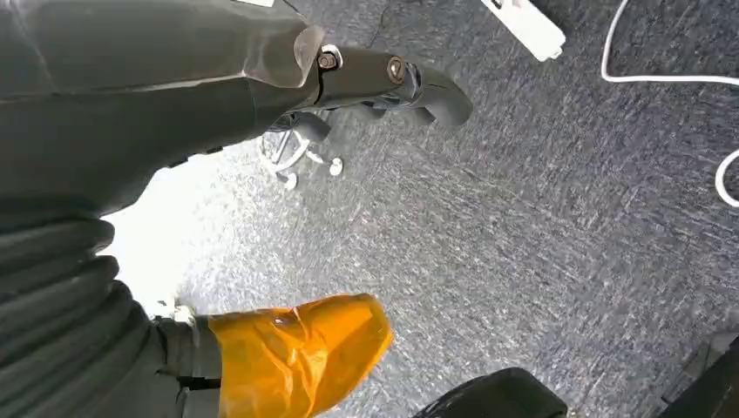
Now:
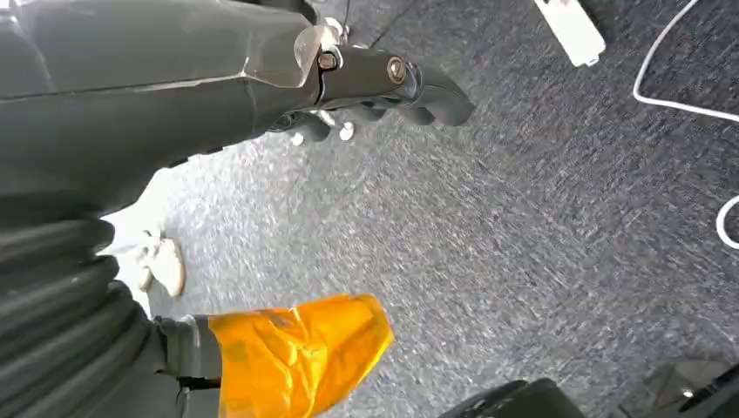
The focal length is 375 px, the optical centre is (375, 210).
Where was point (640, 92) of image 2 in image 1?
[608, 73]
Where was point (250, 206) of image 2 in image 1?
[256, 258]
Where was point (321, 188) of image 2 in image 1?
[320, 227]
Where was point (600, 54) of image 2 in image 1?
[561, 46]
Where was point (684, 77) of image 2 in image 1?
[648, 51]
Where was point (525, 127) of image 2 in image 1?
[506, 129]
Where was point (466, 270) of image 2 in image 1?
[476, 282]
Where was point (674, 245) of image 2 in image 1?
[678, 216]
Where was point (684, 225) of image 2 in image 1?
[684, 194]
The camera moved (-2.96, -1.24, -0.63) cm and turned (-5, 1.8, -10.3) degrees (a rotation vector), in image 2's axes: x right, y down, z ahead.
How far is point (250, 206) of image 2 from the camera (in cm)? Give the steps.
Same point in image 1: (256, 258)
Lens distortion: small
Without the rotation = (256, 258) rotated by (5, -1.8, 10.3) degrees = (240, 202)
Parallax in x = 240 - 250 = -10 px
Pixels from centre = 240 - 375 = -135 px
Depth = (focal length × move right - pixels from centre × move ahead) / parallax = (375 × (-2.96) - (-135) × (-0.63)) / (-10) = (-1110 - 85.05) / (-10) = -1195.05 / (-10) = 119.5 cm
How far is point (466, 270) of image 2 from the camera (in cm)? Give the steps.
Same point in image 1: (476, 282)
Lens distortion: small
Without the rotation = (476, 282) rotated by (5, -1.8, 10.3) degrees = (451, 264)
Parallax in x = 451 - 466 = -15 px
Pixels from centre = 451 - 375 = 76 px
Depth = (focal length × move right - pixels from centre × move ahead) / parallax = (375 × (-2.96) - 76 × (-0.63)) / (-15) = (-1110 - (-47.88)) / (-15) = -1062.12 / (-15) = 70.8 cm
